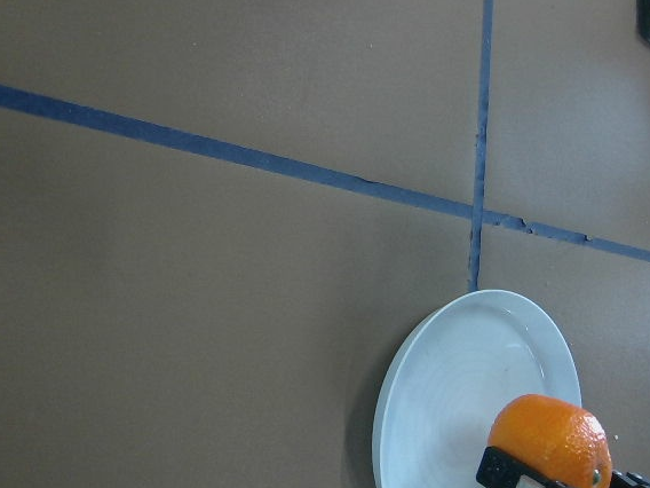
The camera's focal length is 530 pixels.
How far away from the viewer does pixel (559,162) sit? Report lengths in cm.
43.9 centimetres
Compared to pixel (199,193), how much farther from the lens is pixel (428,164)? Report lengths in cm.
8.5 centimetres
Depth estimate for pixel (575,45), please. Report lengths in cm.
45.9 centimetres
